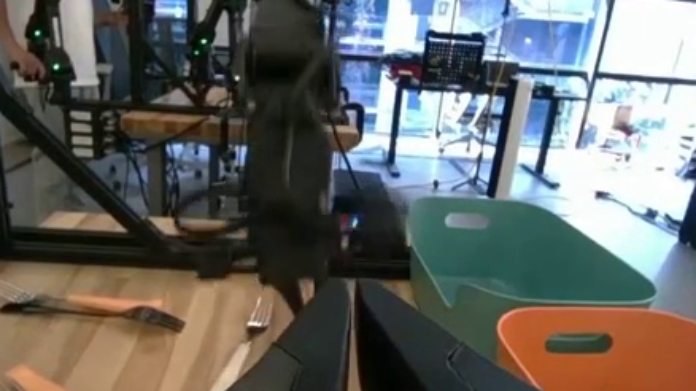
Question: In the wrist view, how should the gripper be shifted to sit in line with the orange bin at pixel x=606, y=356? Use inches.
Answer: Right 9.3 inches, down 8.1 inches.

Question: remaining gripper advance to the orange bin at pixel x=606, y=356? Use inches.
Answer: 10.6 inches.

